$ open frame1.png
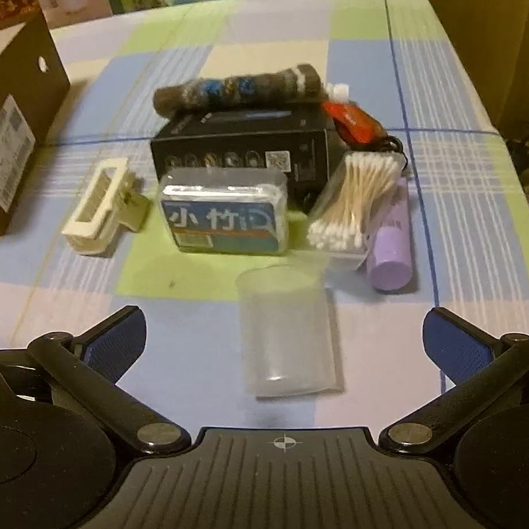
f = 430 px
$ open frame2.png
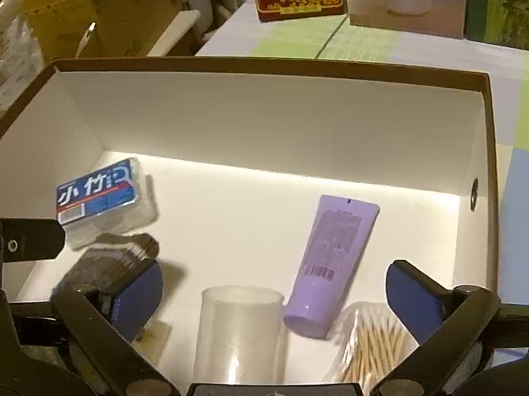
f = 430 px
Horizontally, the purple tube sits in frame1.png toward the right.
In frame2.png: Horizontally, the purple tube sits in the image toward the right.
